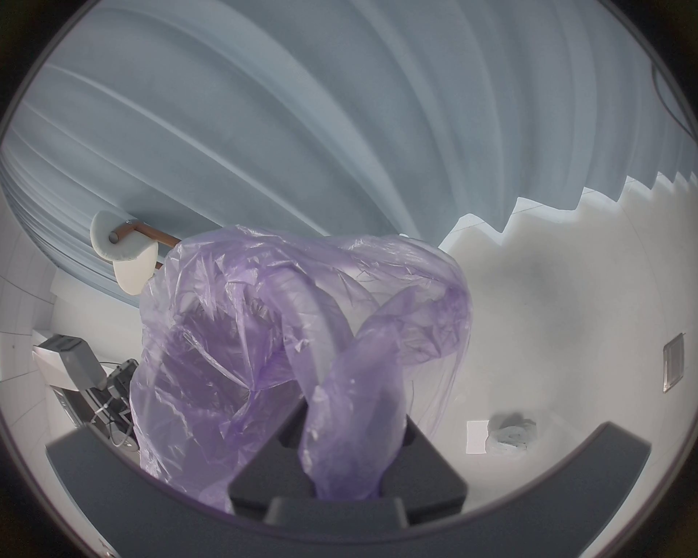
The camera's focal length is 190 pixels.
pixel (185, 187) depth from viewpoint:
31.8 cm
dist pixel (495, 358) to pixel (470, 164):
43.4 cm
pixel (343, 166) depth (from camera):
36.9 cm
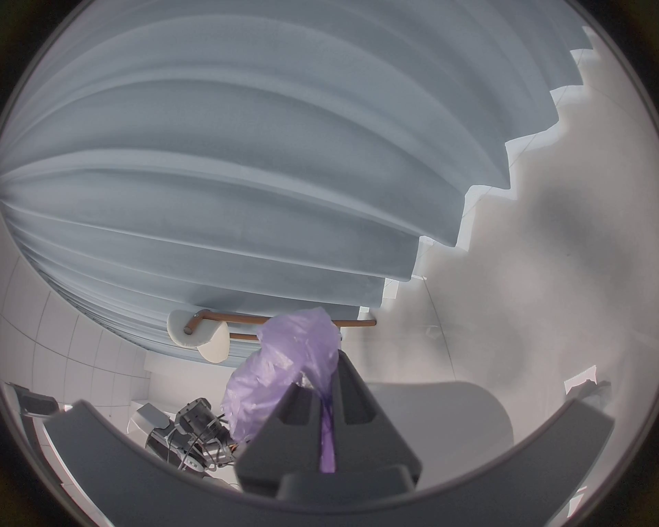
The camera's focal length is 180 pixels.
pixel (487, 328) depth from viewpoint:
31.7 cm
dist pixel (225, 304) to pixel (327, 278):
40.6 cm
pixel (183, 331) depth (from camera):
39.7 cm
